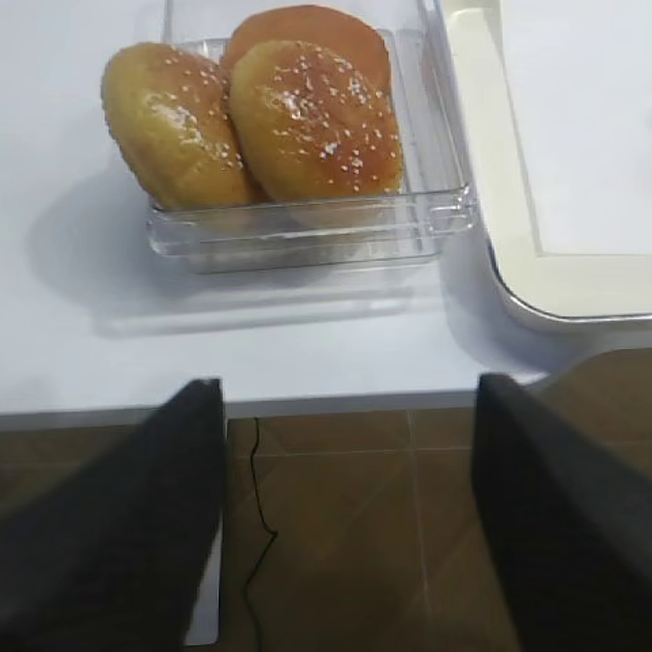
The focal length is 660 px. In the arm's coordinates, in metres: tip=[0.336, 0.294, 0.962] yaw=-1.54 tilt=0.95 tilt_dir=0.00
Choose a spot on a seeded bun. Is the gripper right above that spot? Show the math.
Seeded bun: at (311, 121)
Going straight down, the gripper lands at: (329, 584)
Gap right in the picture ~ -0.009 m
Gap up in the picture ~ 0.166 m
Picture right, in the arm's axes = (cos(yaw), sin(yaw)) = (cos(-1.54), sin(-1.54)) = (0.031, -1.000)
Picture up, in the arm's axes = (-sin(yaw), cos(yaw)) = (1.000, 0.031)
Move = gap right * picture right + gap up * picture up = -0.009 * (0.031, -1.000) + 0.166 * (1.000, 0.031) = (0.166, 0.014) m
Goal = tip + move = (0.336, 0.294) + (0.166, 0.014) = (0.502, 0.308) m
Length of the move = sqrt(0.166**2 + 0.014**2) = 0.167 m
Lined up (within 0.02 m)? 0.167 >= 0.02, so no
